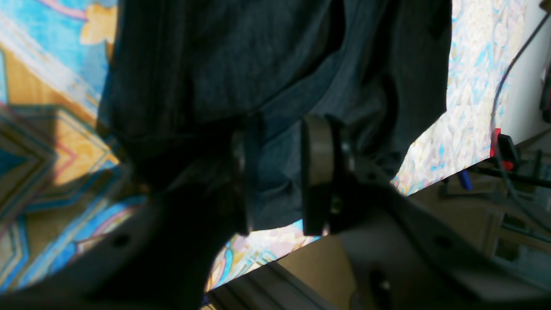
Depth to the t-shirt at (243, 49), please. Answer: The t-shirt at (243, 49) sits 13.0 centimeters from the camera.
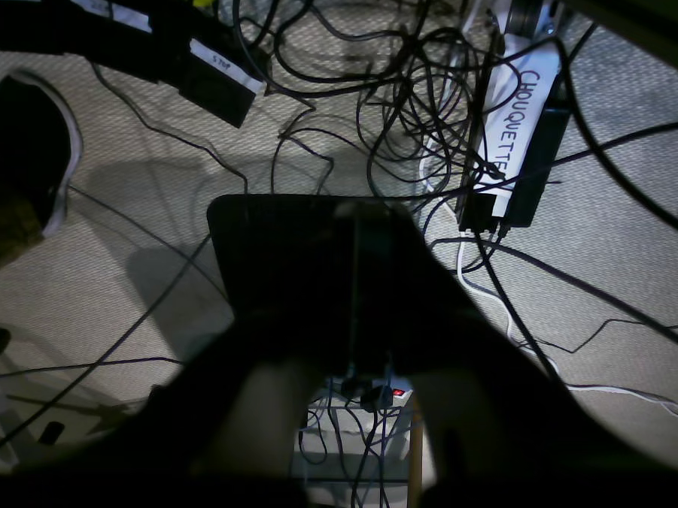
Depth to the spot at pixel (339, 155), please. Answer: The spot at pixel (339, 155) sits 71.1 centimeters from the camera.
